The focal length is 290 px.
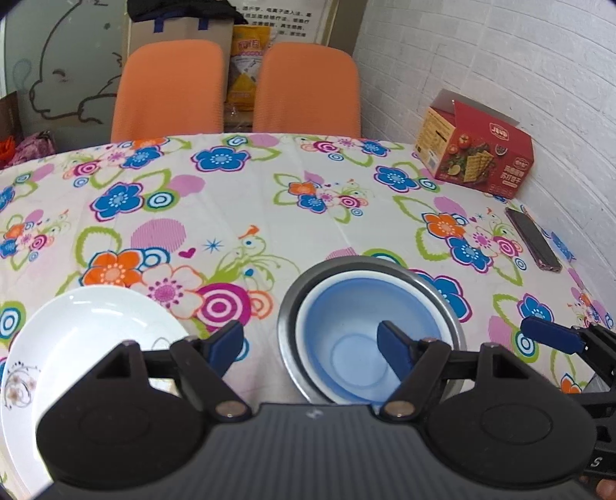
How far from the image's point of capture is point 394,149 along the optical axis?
549mm

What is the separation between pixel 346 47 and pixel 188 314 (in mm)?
1415

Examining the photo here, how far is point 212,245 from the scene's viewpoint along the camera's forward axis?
275 mm

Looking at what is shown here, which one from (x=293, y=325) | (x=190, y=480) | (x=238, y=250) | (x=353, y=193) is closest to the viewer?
(x=190, y=480)

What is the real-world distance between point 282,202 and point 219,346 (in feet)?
0.854

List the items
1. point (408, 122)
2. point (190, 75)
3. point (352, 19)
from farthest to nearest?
point (352, 19)
point (408, 122)
point (190, 75)

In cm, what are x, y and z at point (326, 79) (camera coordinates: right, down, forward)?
(2.7, -58.9, 82.7)

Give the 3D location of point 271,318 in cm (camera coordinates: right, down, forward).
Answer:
(-3.9, 5.2, 23.3)

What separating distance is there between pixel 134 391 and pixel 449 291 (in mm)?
308

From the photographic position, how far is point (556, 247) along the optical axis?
1.405 ft

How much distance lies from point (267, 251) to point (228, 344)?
0.176 metres

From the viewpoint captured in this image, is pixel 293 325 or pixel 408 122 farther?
pixel 408 122

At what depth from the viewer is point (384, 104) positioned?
99.5 cm

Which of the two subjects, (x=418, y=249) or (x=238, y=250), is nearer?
(x=238, y=250)

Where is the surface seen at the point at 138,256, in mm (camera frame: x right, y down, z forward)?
(-179, 0, 244)

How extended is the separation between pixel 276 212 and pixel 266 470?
1.004 feet

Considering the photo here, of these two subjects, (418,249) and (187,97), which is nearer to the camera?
(418,249)

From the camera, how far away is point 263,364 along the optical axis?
0.667 feet

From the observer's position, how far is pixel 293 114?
84.8 cm

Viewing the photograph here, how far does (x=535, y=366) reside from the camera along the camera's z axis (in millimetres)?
238

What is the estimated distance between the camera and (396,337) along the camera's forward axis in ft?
0.391

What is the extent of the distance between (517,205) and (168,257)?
649mm

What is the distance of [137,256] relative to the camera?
244 mm
